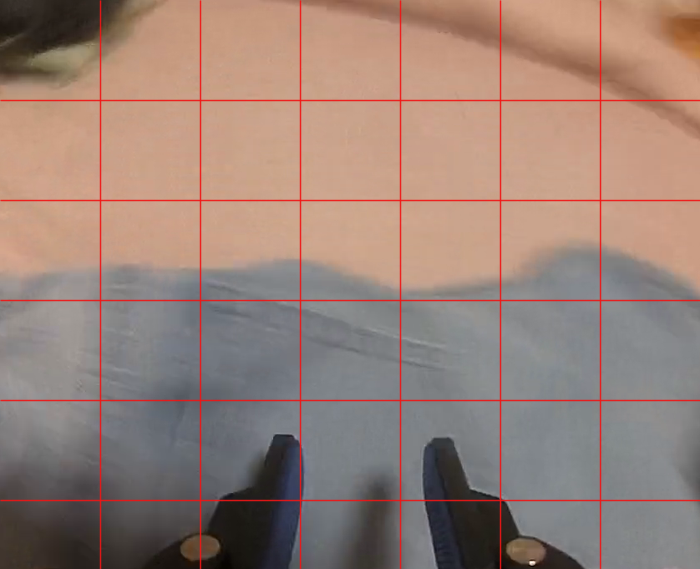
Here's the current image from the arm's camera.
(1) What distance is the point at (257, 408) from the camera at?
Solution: ~12.6 cm
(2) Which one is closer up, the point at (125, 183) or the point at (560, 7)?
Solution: The point at (125, 183)
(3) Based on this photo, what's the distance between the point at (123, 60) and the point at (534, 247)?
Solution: ~24.1 cm
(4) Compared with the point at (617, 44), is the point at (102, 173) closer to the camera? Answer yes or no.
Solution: Yes
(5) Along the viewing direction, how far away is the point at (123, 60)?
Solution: ~25.0 cm
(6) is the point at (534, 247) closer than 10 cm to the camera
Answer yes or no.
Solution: No
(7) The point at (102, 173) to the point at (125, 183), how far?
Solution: ~1.2 cm
